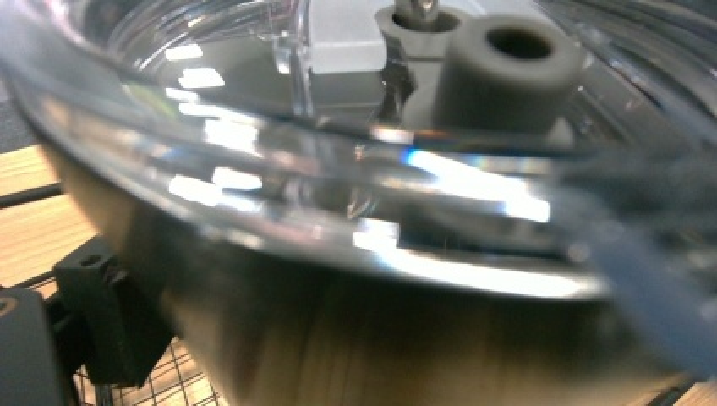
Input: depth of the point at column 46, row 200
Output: 9.9in
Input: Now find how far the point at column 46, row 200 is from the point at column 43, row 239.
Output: 1.3in
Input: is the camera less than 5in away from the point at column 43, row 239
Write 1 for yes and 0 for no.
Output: 0
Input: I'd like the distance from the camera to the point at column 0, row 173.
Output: 10.4in
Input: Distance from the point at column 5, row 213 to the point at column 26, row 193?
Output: 0.7in
